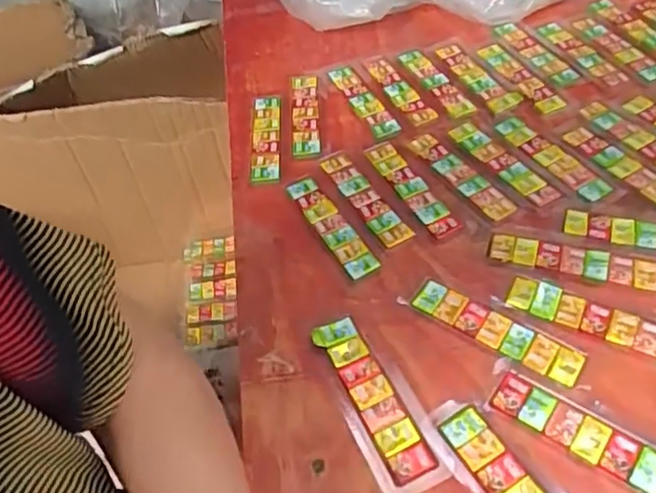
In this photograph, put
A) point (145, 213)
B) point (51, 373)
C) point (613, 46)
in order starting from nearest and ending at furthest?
point (51, 373), point (613, 46), point (145, 213)

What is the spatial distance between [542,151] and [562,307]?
16.4 centimetres

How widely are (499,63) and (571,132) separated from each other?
127 millimetres

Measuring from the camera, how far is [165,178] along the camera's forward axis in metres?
0.867

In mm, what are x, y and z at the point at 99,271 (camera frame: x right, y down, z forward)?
(-118, 13, 321)

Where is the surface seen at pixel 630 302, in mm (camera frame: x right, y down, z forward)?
(214, 39, 435)

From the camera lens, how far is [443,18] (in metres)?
0.702

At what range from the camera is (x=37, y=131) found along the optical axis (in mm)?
803

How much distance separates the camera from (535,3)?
674 millimetres

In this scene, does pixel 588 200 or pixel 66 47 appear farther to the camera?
pixel 66 47

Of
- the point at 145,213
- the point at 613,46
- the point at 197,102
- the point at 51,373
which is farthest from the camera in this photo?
the point at 145,213

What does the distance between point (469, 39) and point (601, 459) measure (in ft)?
1.482

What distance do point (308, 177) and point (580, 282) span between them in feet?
0.773

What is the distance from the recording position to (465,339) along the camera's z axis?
42.9 cm

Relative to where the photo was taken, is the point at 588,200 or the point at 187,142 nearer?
the point at 588,200

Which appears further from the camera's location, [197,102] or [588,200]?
[197,102]

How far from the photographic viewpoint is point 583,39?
25.13 inches

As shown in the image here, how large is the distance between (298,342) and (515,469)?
166 mm

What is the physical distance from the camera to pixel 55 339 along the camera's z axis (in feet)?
0.892

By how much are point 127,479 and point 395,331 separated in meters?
0.206

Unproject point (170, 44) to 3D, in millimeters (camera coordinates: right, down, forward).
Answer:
(-289, -371, 1120)

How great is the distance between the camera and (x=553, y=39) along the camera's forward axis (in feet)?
2.112

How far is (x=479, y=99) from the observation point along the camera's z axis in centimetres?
58.4
